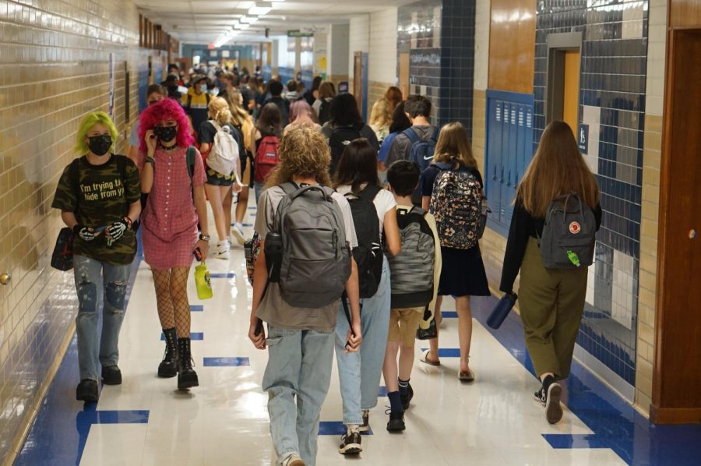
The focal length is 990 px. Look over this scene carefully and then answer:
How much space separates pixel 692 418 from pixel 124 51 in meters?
10.1

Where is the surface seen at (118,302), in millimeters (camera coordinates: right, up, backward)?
(-1285, -385, -5453)

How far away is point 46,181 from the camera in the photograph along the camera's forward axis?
5664mm

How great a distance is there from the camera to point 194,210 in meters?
5.56

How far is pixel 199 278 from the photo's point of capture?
5641 mm

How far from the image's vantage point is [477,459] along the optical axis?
464cm

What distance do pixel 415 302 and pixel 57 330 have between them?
252 centimetres

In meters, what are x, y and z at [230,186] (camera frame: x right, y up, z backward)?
(-1.21, 0.47, -9.91)

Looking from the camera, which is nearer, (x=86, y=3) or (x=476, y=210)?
(x=476, y=210)

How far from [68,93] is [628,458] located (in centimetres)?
439

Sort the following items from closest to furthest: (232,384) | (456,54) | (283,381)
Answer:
(283,381) → (232,384) → (456,54)

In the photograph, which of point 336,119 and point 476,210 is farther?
point 336,119

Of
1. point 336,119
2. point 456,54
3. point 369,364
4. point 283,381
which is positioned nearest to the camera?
point 283,381

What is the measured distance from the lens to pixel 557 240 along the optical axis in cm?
504

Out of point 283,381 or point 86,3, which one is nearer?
point 283,381

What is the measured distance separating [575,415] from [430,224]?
1369 mm

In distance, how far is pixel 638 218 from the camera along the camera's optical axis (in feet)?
17.6

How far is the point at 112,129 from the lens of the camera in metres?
5.27

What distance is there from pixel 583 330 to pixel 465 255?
105cm

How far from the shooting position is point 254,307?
3988mm

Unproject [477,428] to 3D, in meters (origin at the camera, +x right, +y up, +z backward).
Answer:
(0.65, -1.01, -5.07)

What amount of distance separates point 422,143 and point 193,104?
283 inches

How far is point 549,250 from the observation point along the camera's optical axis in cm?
508
